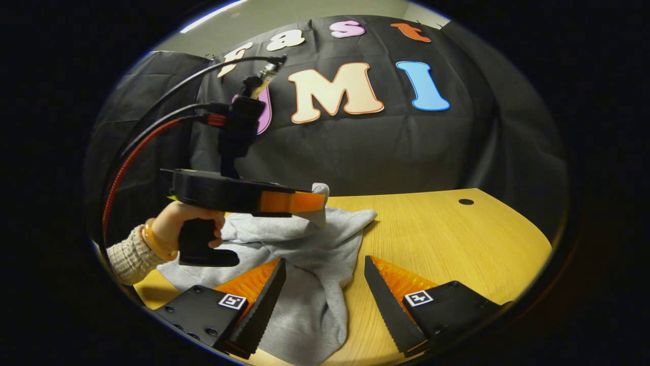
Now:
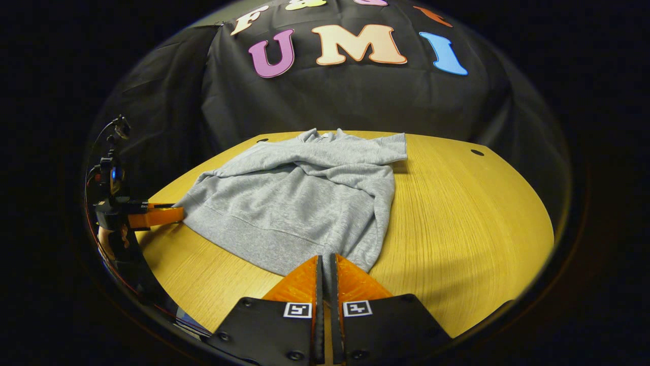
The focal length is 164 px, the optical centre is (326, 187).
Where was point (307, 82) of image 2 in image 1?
[285, 144]
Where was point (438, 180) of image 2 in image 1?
[413, 257]
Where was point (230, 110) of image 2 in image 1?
[217, 167]
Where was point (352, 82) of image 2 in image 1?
[328, 142]
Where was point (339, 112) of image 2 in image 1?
[318, 179]
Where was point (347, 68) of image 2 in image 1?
[322, 125]
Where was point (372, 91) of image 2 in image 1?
[349, 151]
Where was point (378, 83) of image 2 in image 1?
[354, 141]
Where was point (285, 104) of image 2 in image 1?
[265, 168]
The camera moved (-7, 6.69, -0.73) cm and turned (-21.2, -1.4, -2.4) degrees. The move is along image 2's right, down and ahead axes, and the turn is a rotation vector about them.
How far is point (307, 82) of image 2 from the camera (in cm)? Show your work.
In image 1: (285, 144)
Lens distortion: too large to triangulate
Depth ≈ 57.0 cm
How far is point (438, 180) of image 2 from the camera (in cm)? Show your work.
In image 1: (413, 257)
Lens distortion: too large to triangulate
Depth ≈ 27.1 cm
